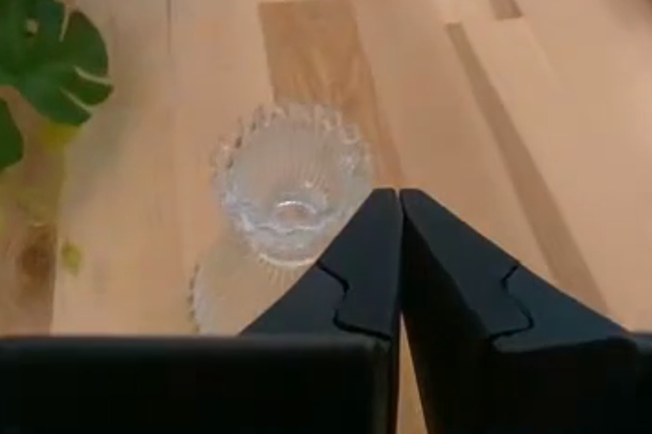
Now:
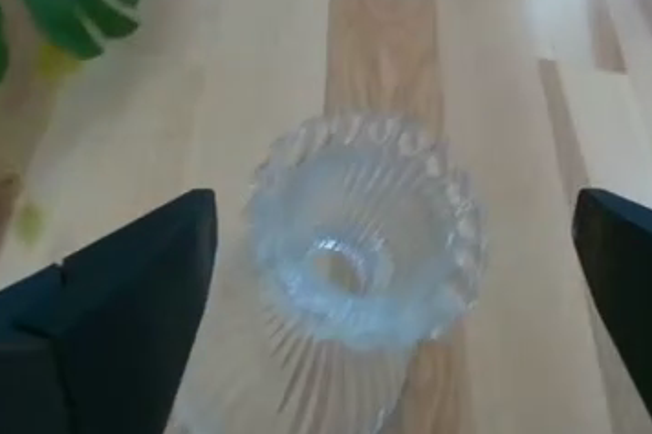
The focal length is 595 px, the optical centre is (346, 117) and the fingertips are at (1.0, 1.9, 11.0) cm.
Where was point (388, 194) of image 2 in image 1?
[307, 151]
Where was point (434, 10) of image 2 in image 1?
[351, 9]
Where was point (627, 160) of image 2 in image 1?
[538, 89]
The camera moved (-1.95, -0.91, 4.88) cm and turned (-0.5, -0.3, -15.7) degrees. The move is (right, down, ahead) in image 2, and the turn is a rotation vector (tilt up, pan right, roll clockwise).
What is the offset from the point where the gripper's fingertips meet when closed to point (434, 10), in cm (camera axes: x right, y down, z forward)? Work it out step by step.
Same point in image 1: (351, 9)
Lens distortion: small
Corrected for the turn = (351, 9) rotated by (0.5, 0.3, 15.7) degrees = (384, 9)
Disparity in x = 384 - 434 = -50 px
Pixels from centre = 384 - 346 = 38 px
Depth = (focal length * move right - pixels from centre * move ahead) / disparity = (595 * (-1.95) - 38 * 4.88) / (-50) = (-1160.25 - 185.44) / (-50) = -1345.69 / (-50) = 26.9 cm
Right of the camera = (x - centre x) * depth / focal length = (434 - 346) * 26.9 / 595 = 4.0 cm
Down from the camera = (y - centre y) * depth / focal length = (10 - 117) * 26.9 / 595 = -4.8 cm
Offset = (right, down, depth) - fingertips = (4.0, -4.8, 26.9) - (1.0, 1.9, 11.0) = (3.0, -6.7, 15.9) cm
If I closed now, would that point be between the fingertips? no
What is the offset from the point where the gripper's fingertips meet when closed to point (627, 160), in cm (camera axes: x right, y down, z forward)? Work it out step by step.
Same point in image 1: (538, 89)
Lens distortion: small
Corrected for the turn = (538, 89) rotated by (0.5, 0.3, 15.7) degrees = (543, 137)
Disparity in x = 543 - 627 = -84 px
Pixels from centre = 543 - 346 = 197 px
Depth = (focal length * move right - pixels from centre * move ahead) / disparity = (595 * (-1.95) - 197 * 4.88) / (-84) = (-1160.25 - 961.36) / (-84) = -2121.61 / (-84) = 25.3 cm
Right of the camera = (x - centre x) * depth / focal length = (627 - 346) * 25.3 / 595 = 11.9 cm
Down from the camera = (y - centre y) * depth / focal length = (160 - 117) * 25.3 / 595 = 1.8 cm
Offset = (right, down, depth) - fingertips = (11.9, 1.8, 25.3) - (1.0, 1.9, 11.0) = (10.9, -0.1, 14.3) cm
If I closed now, would that point be between the fingertips? no
